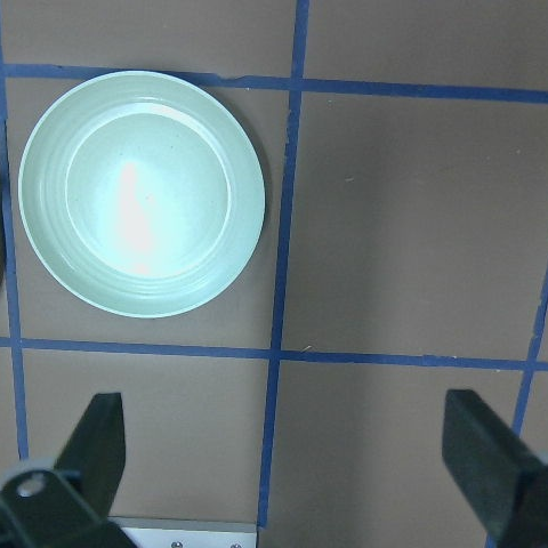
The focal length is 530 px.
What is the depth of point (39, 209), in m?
0.438
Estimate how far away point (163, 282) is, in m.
0.461
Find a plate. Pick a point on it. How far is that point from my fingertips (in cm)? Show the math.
Where the fingertips would meet: at (282, 401), depth ≈ 15.9 cm
Plate: at (142, 200), depth ≈ 44.7 cm
Forward = object depth - fingertip depth = 44.7 - 15.9 = 28.8 cm
Right of the fingertips ≈ -9.7 cm
Down from the fingertips ≈ -9.9 cm
Total distance = √(forward² + right² + down²) = √(28.8² + (-9.7)² + (-9.9)²) = 32.0 cm
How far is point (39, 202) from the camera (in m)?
0.437
